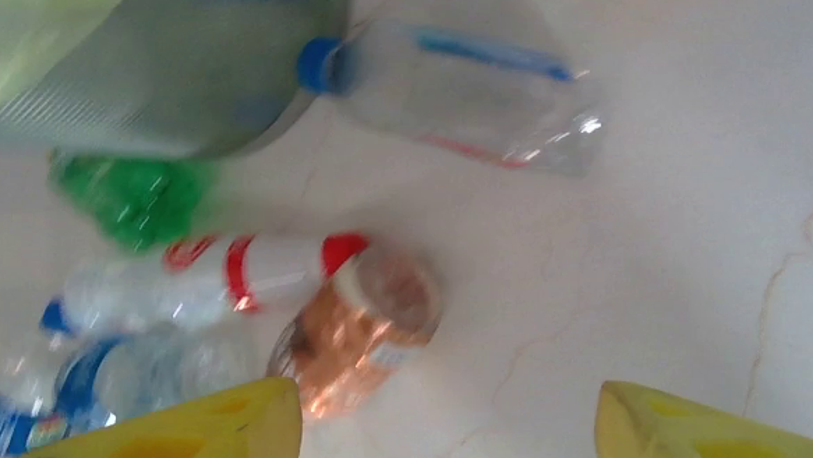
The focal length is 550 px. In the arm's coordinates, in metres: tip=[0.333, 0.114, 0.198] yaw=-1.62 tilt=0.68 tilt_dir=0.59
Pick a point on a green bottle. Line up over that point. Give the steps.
Green bottle: at (142, 203)
Going straight down, the gripper lands at: (617, 306)
Error right in the image: about -0.273 m
Error up in the image: about 0.053 m
Image right, in the arm's axes = (cos(yaw), sin(yaw)) = (cos(-1.62), sin(-1.62)) = (-0.049, -0.999)
Image up, in the arm's axes = (-sin(yaw), cos(yaw)) = (0.999, -0.049)
Move = error right * image right + error up * image up = -0.273 * (-0.049, -0.999) + 0.053 * (0.999, -0.049) = (0.066, 0.270) m
Target = tip + move = (0.333, 0.114) + (0.066, 0.270) = (0.399, 0.384) m
Distance to move = sqrt(0.066^2 + 0.270^2) = 0.278 m
Already lined up (within 0.02 m)? 0.278 >= 0.02, so no
